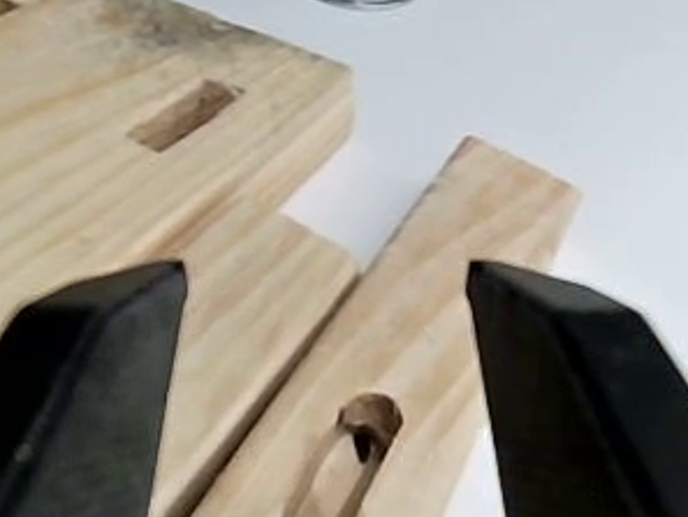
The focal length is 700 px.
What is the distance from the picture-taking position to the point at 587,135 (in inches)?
9.50

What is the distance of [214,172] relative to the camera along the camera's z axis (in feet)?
0.551

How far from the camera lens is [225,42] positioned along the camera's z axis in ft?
0.698

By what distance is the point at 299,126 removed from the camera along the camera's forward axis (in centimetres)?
19.0

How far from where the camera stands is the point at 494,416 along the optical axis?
0.310 ft

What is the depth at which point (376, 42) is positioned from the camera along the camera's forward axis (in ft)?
0.905

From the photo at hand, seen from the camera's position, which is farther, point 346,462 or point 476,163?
point 476,163

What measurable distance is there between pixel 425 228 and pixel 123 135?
79 millimetres

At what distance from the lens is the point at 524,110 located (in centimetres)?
25.0

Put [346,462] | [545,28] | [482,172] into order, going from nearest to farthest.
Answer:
[346,462]
[482,172]
[545,28]

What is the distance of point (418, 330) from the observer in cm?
14.4

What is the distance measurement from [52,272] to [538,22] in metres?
0.244

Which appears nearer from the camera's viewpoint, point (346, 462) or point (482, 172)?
point (346, 462)

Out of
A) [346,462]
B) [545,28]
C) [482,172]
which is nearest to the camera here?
[346,462]

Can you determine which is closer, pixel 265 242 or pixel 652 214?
pixel 265 242

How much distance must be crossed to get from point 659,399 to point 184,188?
0.120m

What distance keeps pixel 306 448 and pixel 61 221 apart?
7.4 centimetres

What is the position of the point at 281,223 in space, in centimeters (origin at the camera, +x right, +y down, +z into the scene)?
(-1.5, -0.8, 16.1)

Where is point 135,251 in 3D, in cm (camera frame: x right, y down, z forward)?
(-4.4, -0.1, 14.7)

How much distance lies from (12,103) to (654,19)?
0.271 meters

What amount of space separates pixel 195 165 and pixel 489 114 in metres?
0.118

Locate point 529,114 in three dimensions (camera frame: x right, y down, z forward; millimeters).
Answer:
(64, -50, 248)

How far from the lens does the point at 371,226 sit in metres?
0.195
